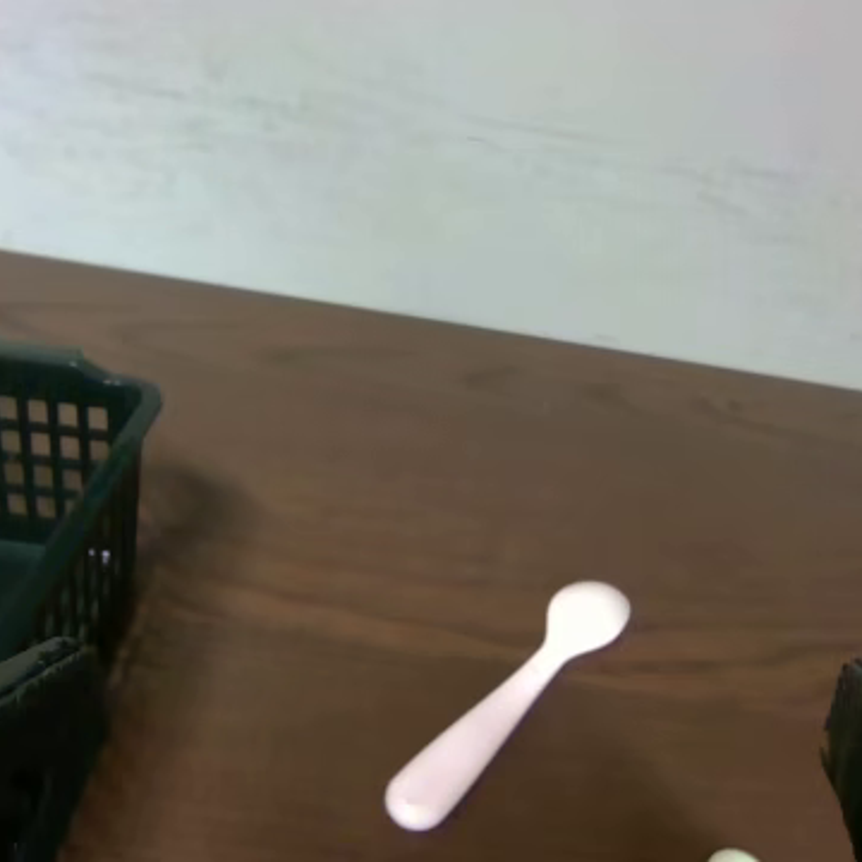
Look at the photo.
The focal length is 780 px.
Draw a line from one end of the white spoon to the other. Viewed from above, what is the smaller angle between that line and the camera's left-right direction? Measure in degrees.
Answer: 49
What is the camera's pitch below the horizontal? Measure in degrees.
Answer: 31
